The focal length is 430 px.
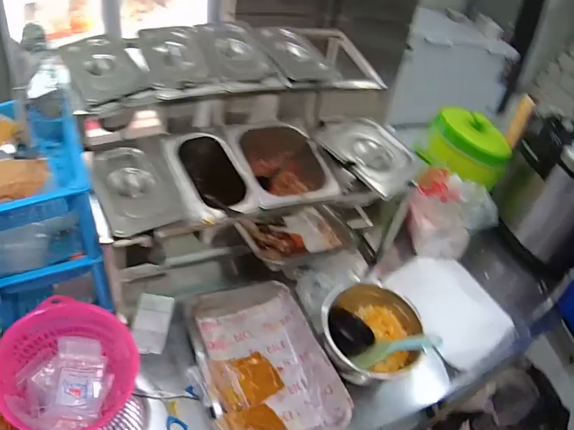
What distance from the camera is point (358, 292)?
0.749m

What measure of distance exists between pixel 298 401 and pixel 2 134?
0.647 m

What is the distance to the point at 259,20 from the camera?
2.059m

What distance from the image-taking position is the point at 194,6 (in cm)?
212.3

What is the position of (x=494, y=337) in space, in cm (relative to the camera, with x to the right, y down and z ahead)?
(47.3, 23.7, 84.0)

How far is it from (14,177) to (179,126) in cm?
31.6

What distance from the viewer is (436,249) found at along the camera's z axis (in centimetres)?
101.1

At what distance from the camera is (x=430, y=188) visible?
0.950m

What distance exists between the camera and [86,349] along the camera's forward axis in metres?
0.619

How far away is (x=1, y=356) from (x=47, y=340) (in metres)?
0.104

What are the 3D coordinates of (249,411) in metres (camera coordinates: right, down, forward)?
(-0.049, 0.307, 0.624)

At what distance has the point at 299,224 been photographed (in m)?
0.894

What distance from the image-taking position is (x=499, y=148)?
3.328 ft

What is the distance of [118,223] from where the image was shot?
56.2 cm

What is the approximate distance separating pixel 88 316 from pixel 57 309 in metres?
0.050

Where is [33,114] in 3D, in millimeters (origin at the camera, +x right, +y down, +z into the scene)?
(-367, -167, 554)
